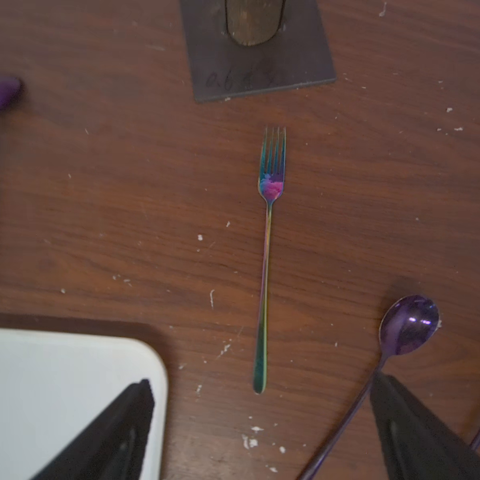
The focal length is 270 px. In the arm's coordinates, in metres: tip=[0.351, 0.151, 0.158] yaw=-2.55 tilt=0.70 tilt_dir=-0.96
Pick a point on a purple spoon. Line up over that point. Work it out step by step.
Purple spoon: pixel (409, 325)
Where the gripper would land: (252, 345)
Error right in the image: about 0.127 m
Error up in the image: about 0.017 m
Image right, in the arm's axes = (cos(yaw), sin(yaw)) = (cos(-2.55), sin(-2.55)) = (-0.830, -0.558)
Image up, in the arm's axes = (-sin(yaw), cos(yaw)) = (0.558, -0.830)
Move = error right * image right + error up * image up = 0.127 * (-0.830, -0.558) + 0.017 * (0.558, -0.830) = (-0.096, -0.085) m
Goal = tip + move = (0.351, 0.151) + (-0.096, -0.085) = (0.255, 0.066) m
Length of the move = sqrt((-0.096)^2 + (-0.085)^2) = 0.128 m
Lined up before moving (within 0.02 m)? 0.128 >= 0.02, so no
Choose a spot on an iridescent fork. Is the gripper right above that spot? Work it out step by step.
Iridescent fork: pixel (273, 152)
Where the gripper would land: (252, 345)
Error right in the image: about 0.019 m
Error up in the image: about 0.162 m
Image right, in the arm's axes = (cos(yaw), sin(yaw)) = (cos(-2.55), sin(-2.55)) = (-0.830, -0.558)
Image up, in the arm's axes = (-sin(yaw), cos(yaw)) = (0.558, -0.830)
Move = error right * image right + error up * image up = 0.019 * (-0.830, -0.558) + 0.162 * (0.558, -0.830) = (0.075, -0.145) m
Goal = tip + move = (0.351, 0.151) + (0.075, -0.145) = (0.426, 0.006) m
Length of the move = sqrt(0.075^2 + (-0.145)^2) = 0.163 m
Lined up (within 0.02 m)? 0.163 >= 0.02, so no
